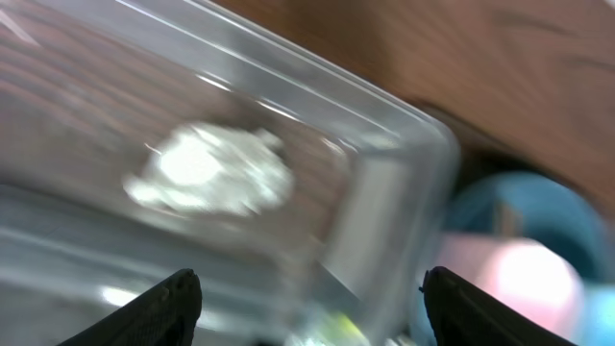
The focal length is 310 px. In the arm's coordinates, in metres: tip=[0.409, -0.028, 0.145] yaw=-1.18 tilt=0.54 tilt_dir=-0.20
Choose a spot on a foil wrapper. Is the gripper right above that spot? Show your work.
Foil wrapper: at (216, 171)
Where the gripper would land: (247, 214)
Offset right in the picture ≈ -0.022 m
Offset up in the picture ≈ 0.033 m
Picture right, in the arm's axes = (cos(yaw), sin(yaw)) = (cos(-1.18), sin(-1.18)) = (0.381, -0.925)
Picture up, in the arm's axes = (-sin(yaw), cos(yaw)) = (0.925, 0.381)
Move = offset right * picture right + offset up * picture up = -0.022 * (0.381, -0.925) + 0.033 * (0.925, 0.381) = (0.022, 0.033) m
Goal = tip + move = (0.409, -0.028) + (0.022, 0.033) = (0.431, 0.005) m
Distance to move = sqrt(0.022^2 + 0.033^2) = 0.040 m
Lined up (within 0.02 m)? 0.040 >= 0.02, so no
